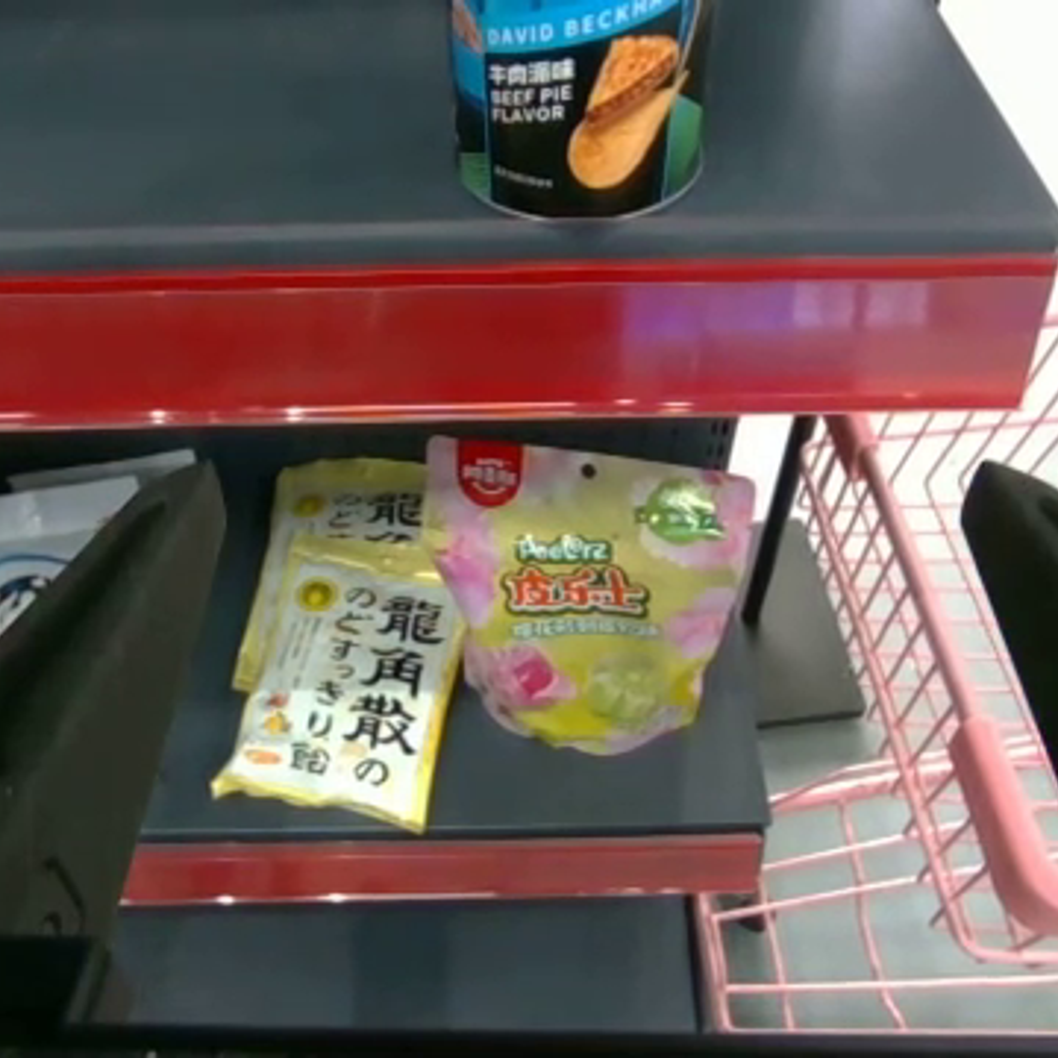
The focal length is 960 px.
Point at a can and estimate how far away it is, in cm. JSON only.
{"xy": [580, 72], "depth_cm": 22.1}
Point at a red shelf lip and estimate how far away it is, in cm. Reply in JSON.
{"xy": [415, 868], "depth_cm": 59.4}
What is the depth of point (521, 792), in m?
0.599
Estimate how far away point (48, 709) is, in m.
0.084
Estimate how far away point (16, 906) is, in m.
0.073
